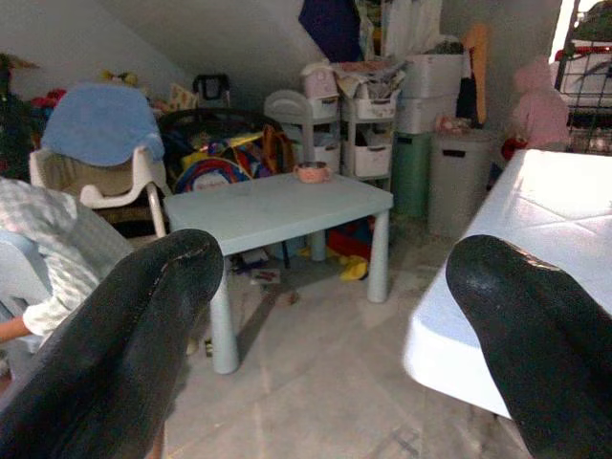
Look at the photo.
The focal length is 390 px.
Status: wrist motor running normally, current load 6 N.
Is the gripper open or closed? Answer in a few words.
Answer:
It is open.
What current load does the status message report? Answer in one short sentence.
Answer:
The current load is 6 N.
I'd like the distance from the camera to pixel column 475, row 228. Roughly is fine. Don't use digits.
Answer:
forty-five centimetres
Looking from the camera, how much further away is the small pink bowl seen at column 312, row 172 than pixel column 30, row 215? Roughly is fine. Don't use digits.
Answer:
sixty-six centimetres
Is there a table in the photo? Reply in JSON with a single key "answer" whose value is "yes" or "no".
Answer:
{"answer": "yes"}
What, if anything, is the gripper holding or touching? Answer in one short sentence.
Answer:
The gripper is not holding or touching anything.
